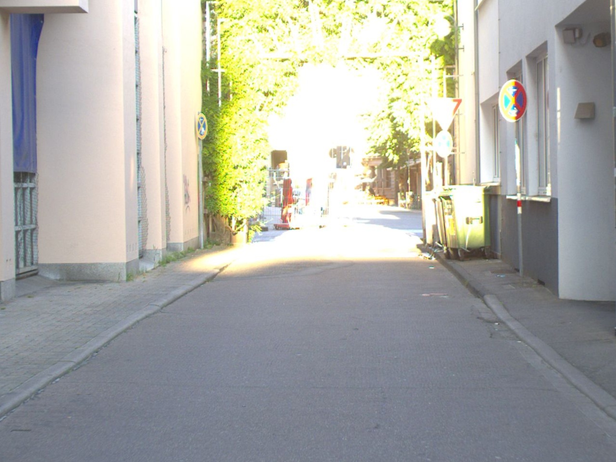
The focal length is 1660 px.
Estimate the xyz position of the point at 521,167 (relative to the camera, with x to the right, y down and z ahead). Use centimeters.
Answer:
(351, -102, 2715)

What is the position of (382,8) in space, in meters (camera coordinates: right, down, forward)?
(1.80, -5.36, 40.18)

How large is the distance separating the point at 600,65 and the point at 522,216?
7.30m

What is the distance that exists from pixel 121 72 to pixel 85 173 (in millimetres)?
1601

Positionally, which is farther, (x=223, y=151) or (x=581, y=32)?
(x=223, y=151)

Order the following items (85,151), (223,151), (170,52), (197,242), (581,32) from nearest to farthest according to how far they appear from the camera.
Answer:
(581,32), (85,151), (170,52), (197,242), (223,151)

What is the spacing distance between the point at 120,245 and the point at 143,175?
48.1 inches

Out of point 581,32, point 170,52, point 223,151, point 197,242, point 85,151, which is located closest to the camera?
point 581,32

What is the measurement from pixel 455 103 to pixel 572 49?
18051mm

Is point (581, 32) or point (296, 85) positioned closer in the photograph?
point (581, 32)

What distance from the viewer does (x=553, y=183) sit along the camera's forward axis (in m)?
23.7

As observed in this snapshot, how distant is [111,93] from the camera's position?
24.9m

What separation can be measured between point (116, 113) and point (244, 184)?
15.1 meters

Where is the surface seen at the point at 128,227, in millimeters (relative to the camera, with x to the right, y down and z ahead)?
(-2686, -47, 24944)

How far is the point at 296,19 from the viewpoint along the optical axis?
40476mm

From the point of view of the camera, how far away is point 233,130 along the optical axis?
4026cm

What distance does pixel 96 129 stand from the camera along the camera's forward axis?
2489 centimetres

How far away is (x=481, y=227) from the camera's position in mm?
29772

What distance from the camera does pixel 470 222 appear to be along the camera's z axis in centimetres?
2977

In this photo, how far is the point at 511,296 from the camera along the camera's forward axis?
21466mm

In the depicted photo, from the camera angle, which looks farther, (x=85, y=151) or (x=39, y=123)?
(x=85, y=151)

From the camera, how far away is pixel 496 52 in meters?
33.2

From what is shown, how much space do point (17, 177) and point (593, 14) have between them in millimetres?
7297
